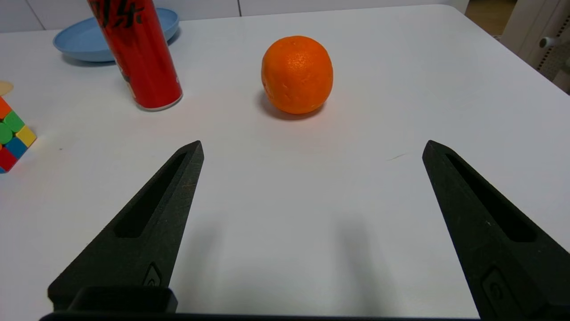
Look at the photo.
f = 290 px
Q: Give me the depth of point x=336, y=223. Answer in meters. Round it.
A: Maybe 0.21 m.
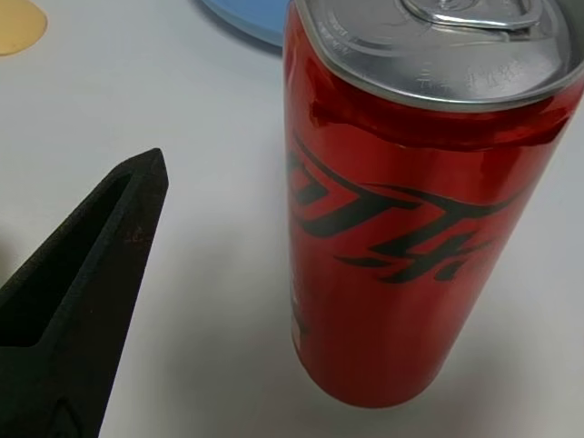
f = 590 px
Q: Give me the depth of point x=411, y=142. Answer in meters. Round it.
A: Maybe 0.09 m.
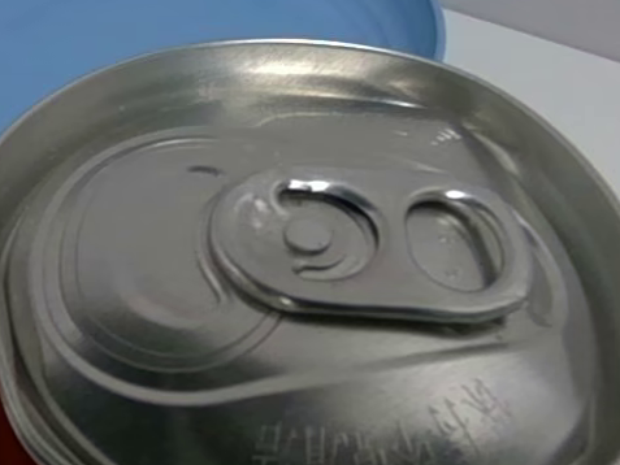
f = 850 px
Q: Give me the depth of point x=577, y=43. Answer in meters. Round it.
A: Maybe 0.38 m.
